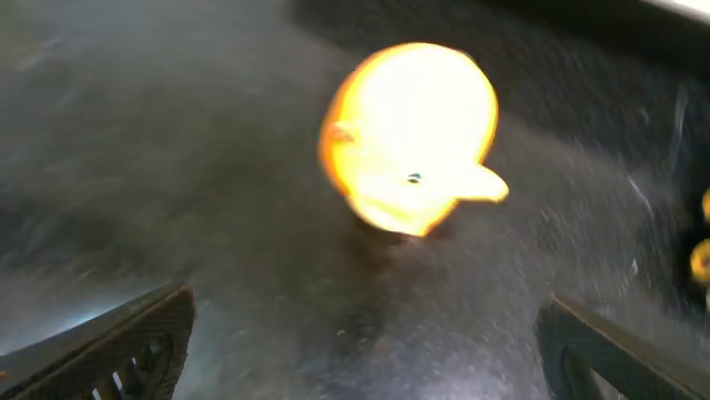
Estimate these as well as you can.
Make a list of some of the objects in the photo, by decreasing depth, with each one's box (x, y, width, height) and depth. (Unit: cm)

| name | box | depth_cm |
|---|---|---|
| small yellow object | [690, 239, 20, 45] | 23.2 |
| small yellow object | [320, 43, 188, 194] | 14.2 |

